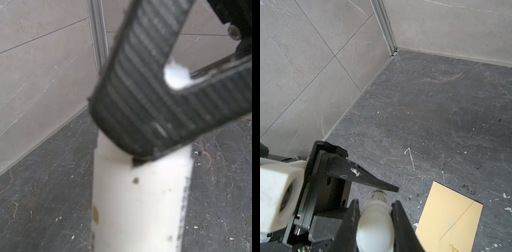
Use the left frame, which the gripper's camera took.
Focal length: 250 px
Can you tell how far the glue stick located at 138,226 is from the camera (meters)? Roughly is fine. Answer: About 0.05 m
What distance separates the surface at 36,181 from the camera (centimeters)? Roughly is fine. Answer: About 54 cm
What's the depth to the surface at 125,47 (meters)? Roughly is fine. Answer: About 0.05 m
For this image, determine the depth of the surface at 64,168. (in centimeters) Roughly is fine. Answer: About 56 cm
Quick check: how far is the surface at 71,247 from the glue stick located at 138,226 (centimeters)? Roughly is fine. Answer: About 39 cm
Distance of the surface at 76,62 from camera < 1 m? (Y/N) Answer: Y
